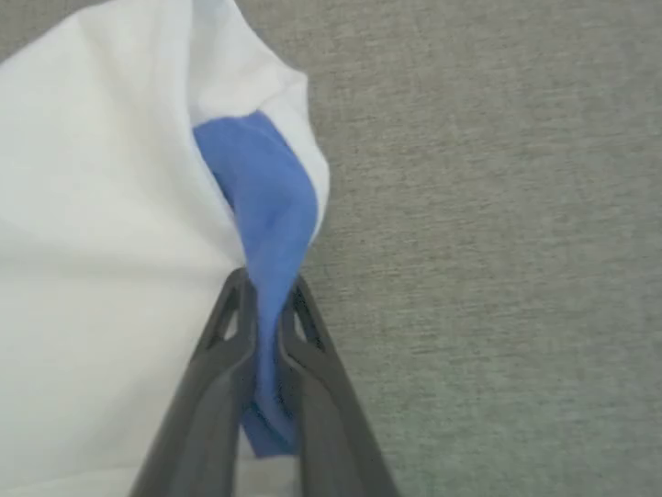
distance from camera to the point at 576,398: 118 millimetres
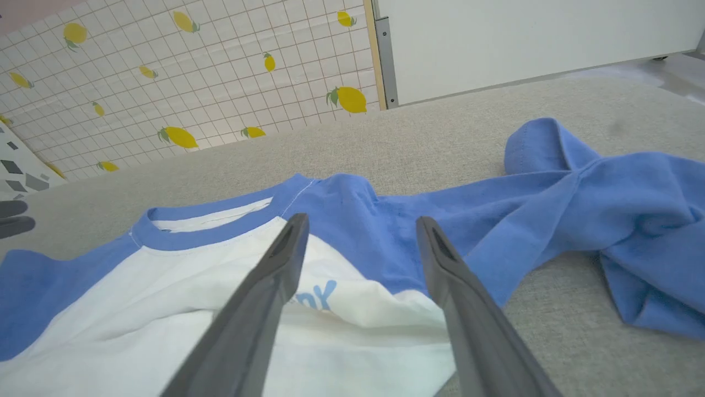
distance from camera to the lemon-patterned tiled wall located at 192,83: 797 millimetres
